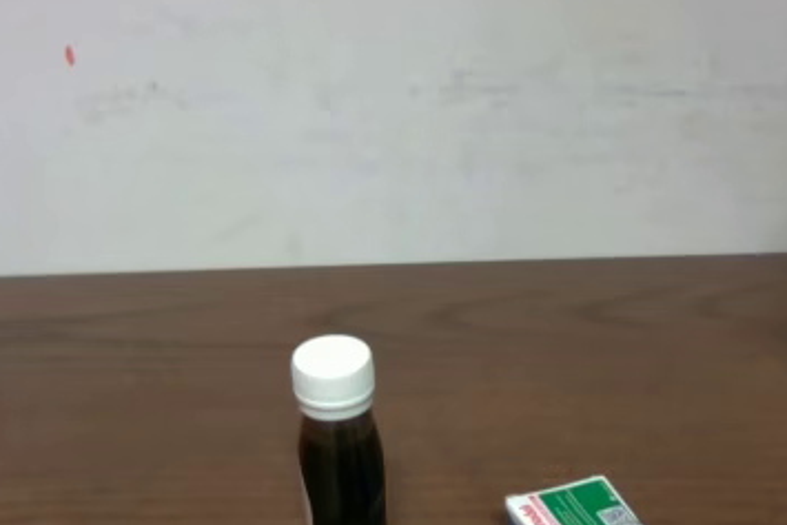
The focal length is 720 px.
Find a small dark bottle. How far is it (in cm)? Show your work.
Position in the image: (331, 364)
Edge pixels: (303, 473), (382, 466)
Span in the image = √((382 − 303)² + (473 − 466)²) = 79 px
Real span ≈ 3.0 cm
Depth = focal length × real span / span in the image = 720 × 3.0 / 79 = 27.3 cm
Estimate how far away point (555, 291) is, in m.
0.575
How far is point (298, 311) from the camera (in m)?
0.539
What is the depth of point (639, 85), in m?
0.558
